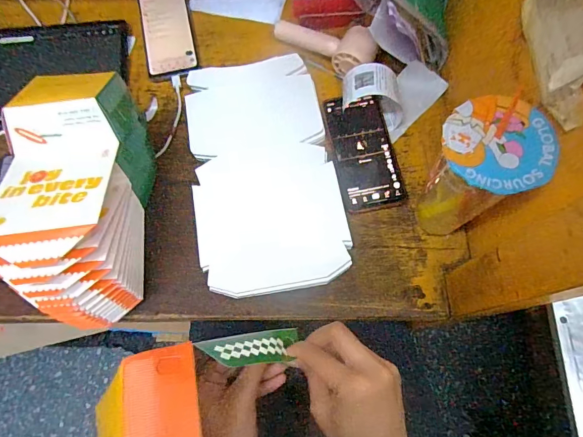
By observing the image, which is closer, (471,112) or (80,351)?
(471,112)

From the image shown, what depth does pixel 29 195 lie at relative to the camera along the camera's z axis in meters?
0.358

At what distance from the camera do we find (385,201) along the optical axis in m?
0.490

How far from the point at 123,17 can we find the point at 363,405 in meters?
0.627

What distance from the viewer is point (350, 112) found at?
52.5 centimetres

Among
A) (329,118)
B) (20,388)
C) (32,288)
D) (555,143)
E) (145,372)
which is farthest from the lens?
(20,388)

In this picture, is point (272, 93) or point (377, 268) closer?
point (377, 268)

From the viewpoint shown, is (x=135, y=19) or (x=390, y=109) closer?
(x=390, y=109)

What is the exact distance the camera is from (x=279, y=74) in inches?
21.80

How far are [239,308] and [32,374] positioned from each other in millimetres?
1123

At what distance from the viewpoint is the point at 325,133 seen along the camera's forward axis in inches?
20.38

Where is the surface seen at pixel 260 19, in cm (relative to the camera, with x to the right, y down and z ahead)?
(-4.7, -30.3, 59.3)

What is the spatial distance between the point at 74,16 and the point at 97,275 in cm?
46.2

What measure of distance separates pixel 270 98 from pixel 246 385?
0.386 meters

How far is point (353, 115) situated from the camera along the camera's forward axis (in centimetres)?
52.3

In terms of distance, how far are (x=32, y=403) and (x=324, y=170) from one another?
1.257 metres

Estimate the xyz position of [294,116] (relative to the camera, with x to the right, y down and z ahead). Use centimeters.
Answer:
(0.3, -14.1, 53.8)

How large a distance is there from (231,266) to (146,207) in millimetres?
130

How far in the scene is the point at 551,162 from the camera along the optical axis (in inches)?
12.24

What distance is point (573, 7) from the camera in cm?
29.5

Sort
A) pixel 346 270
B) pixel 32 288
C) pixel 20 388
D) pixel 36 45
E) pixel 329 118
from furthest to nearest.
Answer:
pixel 20 388 > pixel 36 45 > pixel 329 118 > pixel 346 270 > pixel 32 288

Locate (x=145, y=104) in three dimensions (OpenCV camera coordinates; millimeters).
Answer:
(-209, -162, 551)

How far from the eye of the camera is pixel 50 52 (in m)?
0.576
